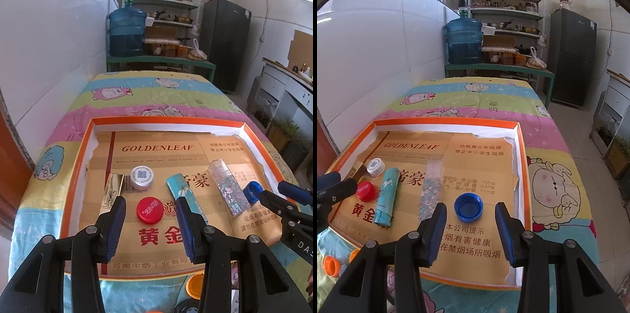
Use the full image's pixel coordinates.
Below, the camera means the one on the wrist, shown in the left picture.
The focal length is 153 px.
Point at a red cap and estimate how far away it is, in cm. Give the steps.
Location: (149, 210)
Edge pixels: (136, 210), (164, 210)
Apparent size = 164 − 136 = 28 px
Real size ≈ 2.9 cm
Depth = focal length × real size ÷ apparent size = 153 × 2.9 ÷ 28 = 15.8 cm
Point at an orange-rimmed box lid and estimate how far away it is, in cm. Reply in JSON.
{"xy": [82, 149], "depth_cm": 19.1}
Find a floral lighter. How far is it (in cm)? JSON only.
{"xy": [228, 186], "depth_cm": 17.2}
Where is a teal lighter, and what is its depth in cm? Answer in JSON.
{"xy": [180, 191], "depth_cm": 17.3}
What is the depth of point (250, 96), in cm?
147.7
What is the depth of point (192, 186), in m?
0.192
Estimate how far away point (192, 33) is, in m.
1.460
